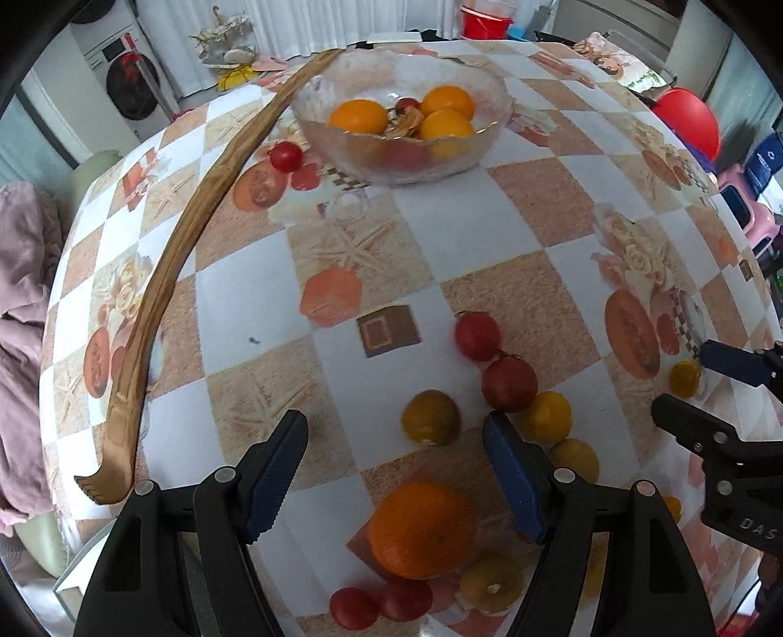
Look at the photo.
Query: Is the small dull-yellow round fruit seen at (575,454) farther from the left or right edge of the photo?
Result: left
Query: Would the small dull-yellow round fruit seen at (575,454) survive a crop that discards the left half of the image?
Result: yes
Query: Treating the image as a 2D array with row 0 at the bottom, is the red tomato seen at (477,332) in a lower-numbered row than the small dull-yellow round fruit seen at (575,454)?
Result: no
